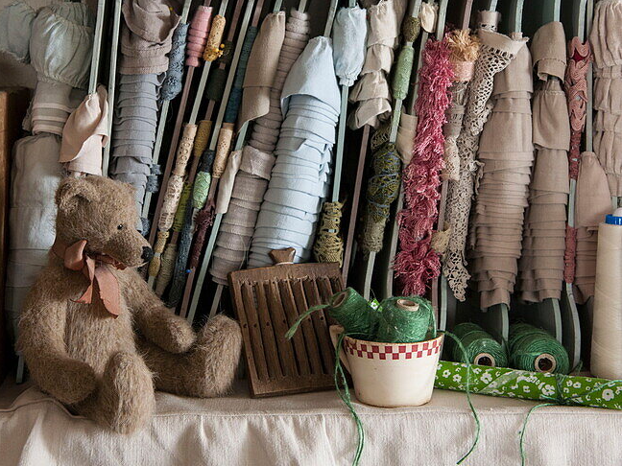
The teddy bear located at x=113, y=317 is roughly 7.4 inches across.
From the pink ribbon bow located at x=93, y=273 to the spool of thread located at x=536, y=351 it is 17.6 inches.
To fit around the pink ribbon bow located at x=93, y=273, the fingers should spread 2.2 inches.
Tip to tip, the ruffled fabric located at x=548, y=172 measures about 11.2 inches.
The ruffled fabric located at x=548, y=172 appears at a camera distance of 43.9 inches.
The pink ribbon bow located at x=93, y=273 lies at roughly 40.0 inches from the camera.
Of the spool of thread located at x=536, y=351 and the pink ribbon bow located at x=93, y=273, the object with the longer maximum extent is the pink ribbon bow.
